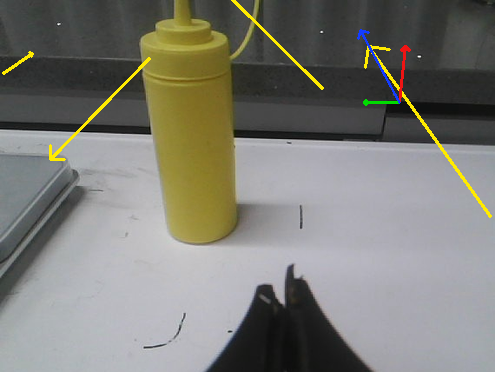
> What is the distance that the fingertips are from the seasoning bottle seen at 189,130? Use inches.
About 8.4 in
